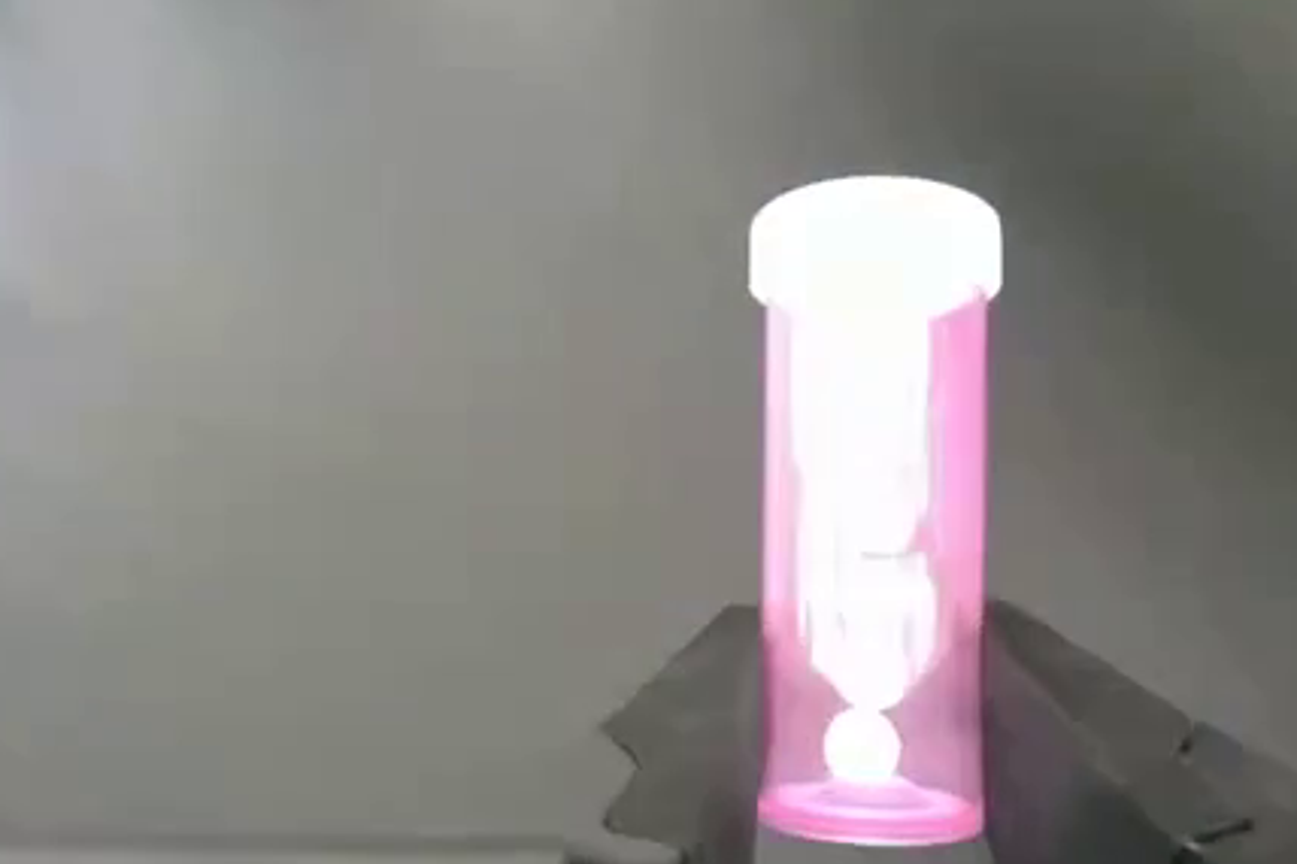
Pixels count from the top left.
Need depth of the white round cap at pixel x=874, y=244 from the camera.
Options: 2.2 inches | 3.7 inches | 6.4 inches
3.7 inches
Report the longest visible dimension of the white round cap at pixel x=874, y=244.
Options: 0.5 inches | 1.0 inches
1.0 inches
